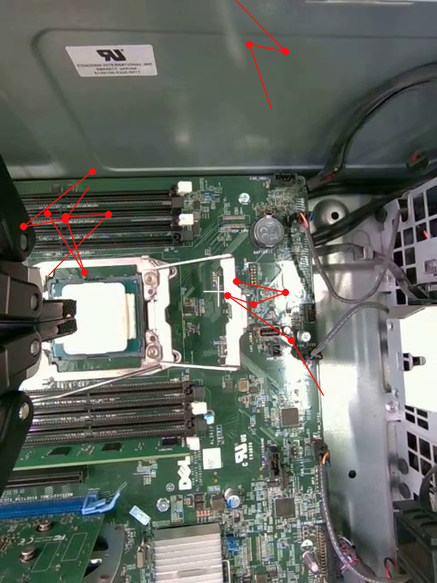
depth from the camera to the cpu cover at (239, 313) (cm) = 23
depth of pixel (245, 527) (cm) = 23
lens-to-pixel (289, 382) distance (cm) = 24
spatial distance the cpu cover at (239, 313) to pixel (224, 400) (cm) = 6
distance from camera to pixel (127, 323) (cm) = 22
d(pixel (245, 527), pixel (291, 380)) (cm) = 10
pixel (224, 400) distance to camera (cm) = 23
